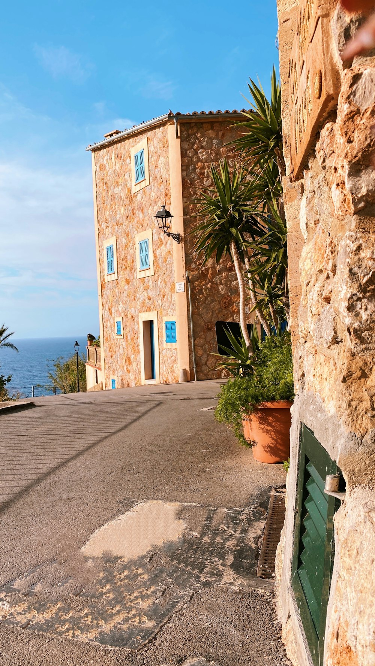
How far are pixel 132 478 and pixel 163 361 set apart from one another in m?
11.3

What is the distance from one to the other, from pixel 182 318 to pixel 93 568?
39.8ft

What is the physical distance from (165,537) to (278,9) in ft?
11.0

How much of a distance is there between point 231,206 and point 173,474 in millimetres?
3629

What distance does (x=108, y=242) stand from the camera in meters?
19.7

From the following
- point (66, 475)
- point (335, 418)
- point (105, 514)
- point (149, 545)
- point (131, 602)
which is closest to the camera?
point (335, 418)

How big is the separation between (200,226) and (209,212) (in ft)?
0.71

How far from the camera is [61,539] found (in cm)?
374

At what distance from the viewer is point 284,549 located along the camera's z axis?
262 cm

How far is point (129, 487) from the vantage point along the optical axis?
15.8 feet

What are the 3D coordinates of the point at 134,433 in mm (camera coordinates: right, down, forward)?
(-765, 1437, 7387)

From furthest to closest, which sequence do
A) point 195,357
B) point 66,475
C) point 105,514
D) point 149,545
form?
point 195,357, point 66,475, point 105,514, point 149,545

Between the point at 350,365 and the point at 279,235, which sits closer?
the point at 350,365

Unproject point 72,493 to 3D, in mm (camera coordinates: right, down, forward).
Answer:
(-1068, 1490, 4793)

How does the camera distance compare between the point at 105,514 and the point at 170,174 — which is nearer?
the point at 105,514

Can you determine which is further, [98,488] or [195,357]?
[195,357]

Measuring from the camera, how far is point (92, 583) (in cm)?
307

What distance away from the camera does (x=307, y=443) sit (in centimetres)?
195

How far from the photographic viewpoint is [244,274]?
23.1ft

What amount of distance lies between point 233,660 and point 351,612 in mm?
1338

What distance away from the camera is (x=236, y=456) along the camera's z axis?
5.80 m

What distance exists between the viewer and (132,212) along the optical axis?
1792cm

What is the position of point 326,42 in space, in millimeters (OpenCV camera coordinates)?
(361, -756, 1339)
